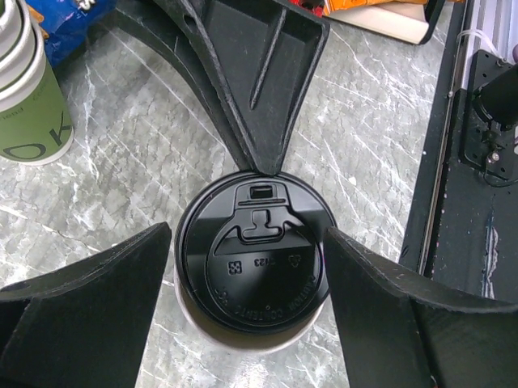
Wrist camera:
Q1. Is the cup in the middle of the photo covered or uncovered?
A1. Covered

Q2. State the distance between the gripper fingertips and the black lid at (259, 267).
A2. Distance from the claw tips to the black lid at (259, 267) is estimated at 2.0 cm.

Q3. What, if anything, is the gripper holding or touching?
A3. Nothing clearly; its jaws are around a lidded cup

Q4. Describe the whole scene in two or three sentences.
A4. Looking down at a grey marble-patterned surface, a cup with a black plastic lid sits between black gripper jaws. A stack of green paper cups stands at the upper left, with part of a shiny blue package beside it and orange packaging at the top. Dark equipment with some cables is visible along the right side.

